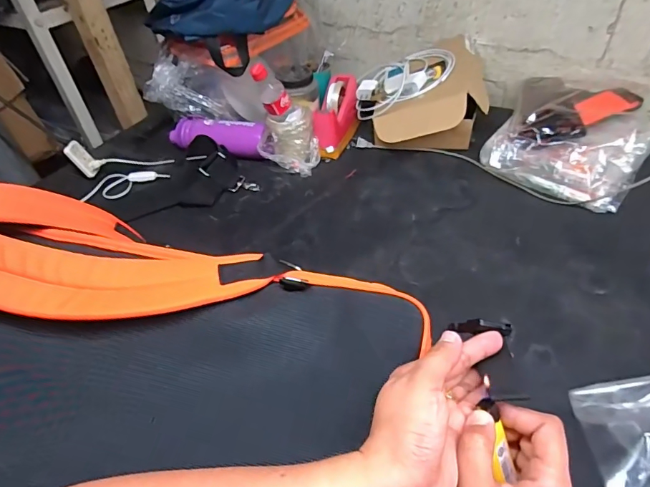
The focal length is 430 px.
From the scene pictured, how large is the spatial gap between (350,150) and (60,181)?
66.5 centimetres

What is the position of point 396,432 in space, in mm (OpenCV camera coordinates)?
(40, 106, 240)

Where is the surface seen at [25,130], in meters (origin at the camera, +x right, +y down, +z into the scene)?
(-0.868, -0.327, 1.240)

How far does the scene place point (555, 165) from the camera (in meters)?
0.758

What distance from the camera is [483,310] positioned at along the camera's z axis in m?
0.633

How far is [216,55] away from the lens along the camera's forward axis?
0.860m

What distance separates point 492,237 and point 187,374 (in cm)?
56.9

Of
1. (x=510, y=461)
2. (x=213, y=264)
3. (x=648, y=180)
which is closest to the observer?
(x=510, y=461)

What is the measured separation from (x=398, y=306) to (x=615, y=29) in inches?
34.63

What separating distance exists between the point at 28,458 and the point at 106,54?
1148mm

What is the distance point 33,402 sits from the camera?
1.171 feet

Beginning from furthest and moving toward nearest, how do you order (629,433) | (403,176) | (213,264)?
(403,176), (629,433), (213,264)

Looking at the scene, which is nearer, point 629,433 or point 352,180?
point 629,433

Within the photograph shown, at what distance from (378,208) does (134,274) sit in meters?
0.514

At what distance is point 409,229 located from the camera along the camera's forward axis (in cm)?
77.7

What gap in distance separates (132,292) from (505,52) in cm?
99.7

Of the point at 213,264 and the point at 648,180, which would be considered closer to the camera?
the point at 213,264

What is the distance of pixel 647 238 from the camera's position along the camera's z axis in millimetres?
700

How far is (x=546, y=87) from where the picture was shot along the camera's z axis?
0.940 meters

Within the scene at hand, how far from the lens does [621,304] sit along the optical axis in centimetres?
62.0

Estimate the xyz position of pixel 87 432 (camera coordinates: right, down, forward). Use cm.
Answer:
(-19.5, 15.5, 35.1)

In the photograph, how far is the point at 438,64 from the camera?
38.39 inches

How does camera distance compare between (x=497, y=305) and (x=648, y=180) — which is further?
(x=648, y=180)
